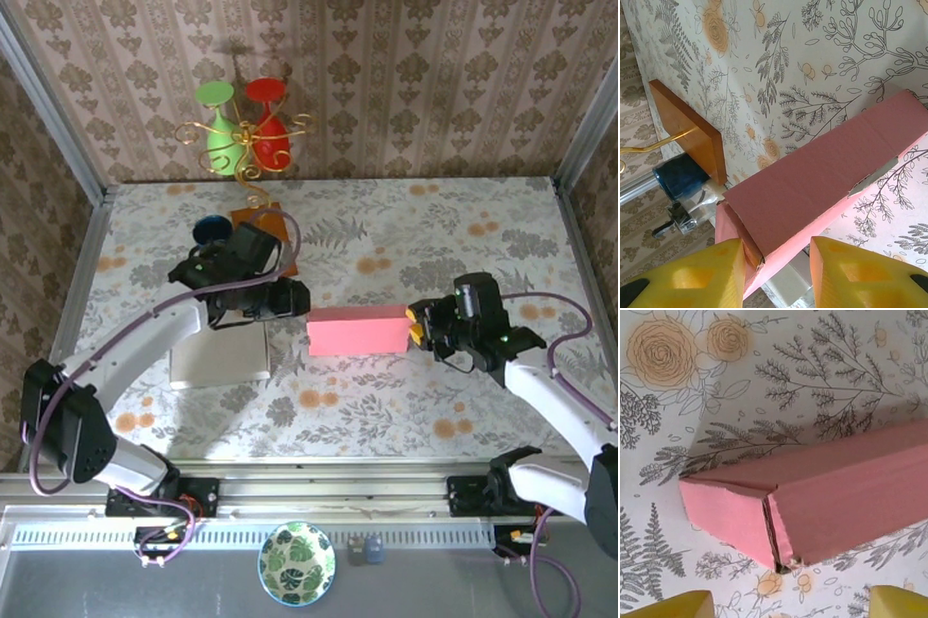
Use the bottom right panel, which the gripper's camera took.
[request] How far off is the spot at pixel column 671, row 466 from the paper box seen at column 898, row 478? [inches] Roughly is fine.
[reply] roughly 6 inches
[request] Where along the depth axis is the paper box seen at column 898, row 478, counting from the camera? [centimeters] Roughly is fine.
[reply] 15 centimeters, roughly.
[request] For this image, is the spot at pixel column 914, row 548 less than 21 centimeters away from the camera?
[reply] No.
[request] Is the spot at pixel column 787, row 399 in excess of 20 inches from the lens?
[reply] No.
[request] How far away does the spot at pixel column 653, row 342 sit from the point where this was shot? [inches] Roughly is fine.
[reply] 9 inches from the camera.
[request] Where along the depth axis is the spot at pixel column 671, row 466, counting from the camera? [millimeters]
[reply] Estimated at 248 millimeters.
